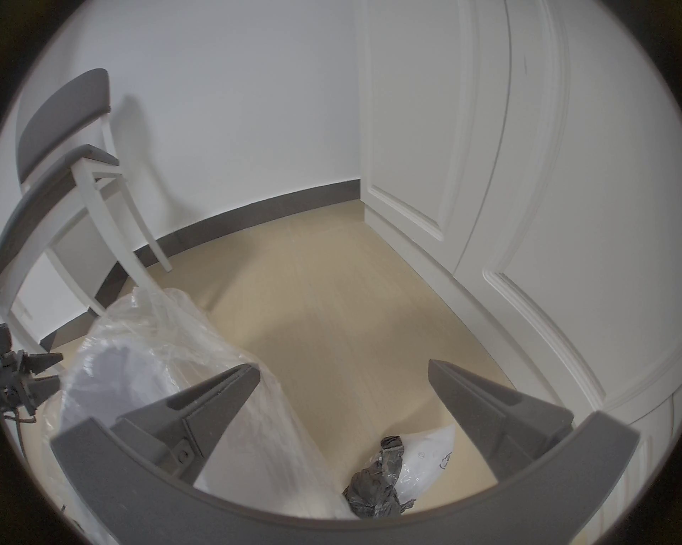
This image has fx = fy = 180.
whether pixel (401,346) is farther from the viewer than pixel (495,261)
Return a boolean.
True

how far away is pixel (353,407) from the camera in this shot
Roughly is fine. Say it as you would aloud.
Ten inches

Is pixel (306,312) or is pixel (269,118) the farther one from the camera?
Pixel (269,118)

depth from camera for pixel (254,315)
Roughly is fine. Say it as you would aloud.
Fifteen inches

